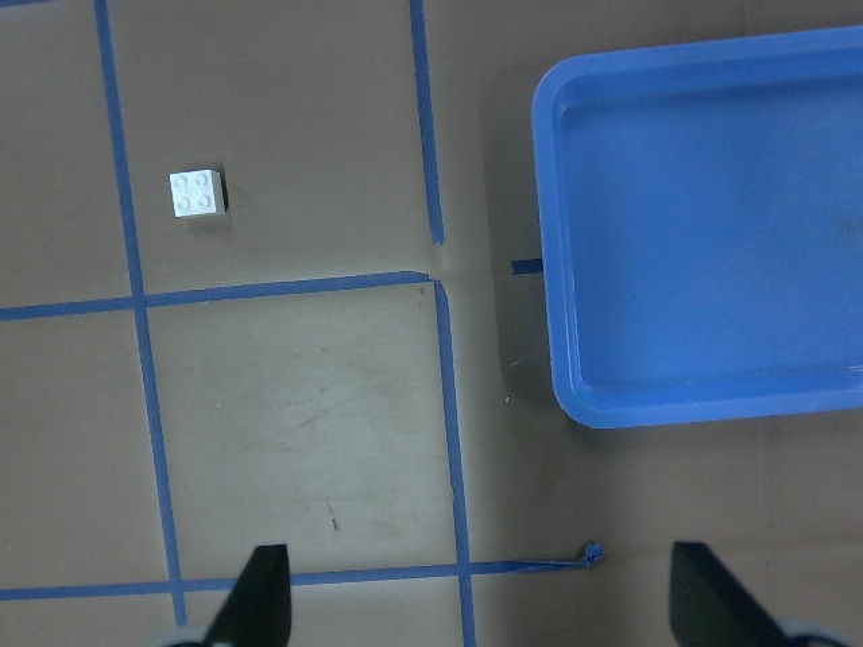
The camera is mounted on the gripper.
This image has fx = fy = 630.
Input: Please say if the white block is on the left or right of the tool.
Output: Looks like left.
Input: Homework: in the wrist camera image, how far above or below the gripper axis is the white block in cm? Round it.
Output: It's 12 centimeters up.
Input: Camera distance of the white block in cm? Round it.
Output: About 47 centimeters.
